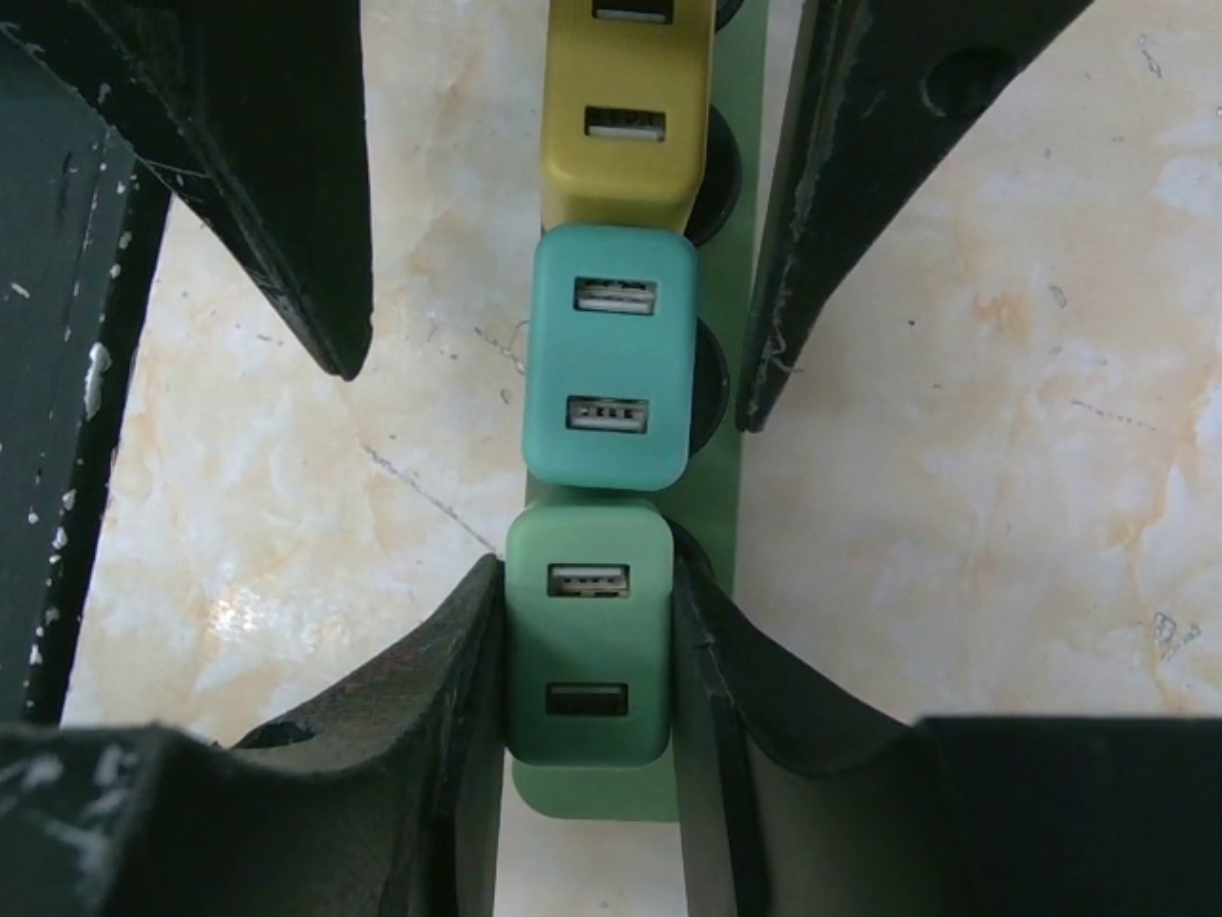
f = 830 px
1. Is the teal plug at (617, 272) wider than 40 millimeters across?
no
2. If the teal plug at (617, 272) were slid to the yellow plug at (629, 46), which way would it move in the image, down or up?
up
